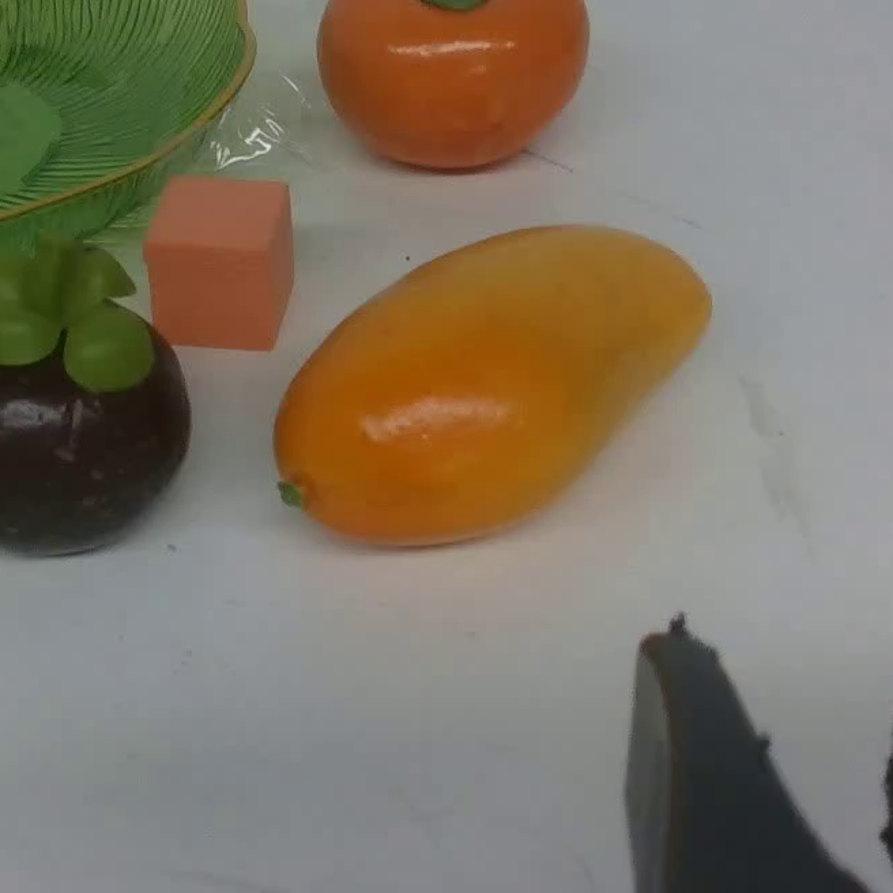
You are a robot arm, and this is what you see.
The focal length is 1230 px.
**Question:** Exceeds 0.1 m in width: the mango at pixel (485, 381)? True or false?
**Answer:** false

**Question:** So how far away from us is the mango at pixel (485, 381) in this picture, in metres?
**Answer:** 0.280 m

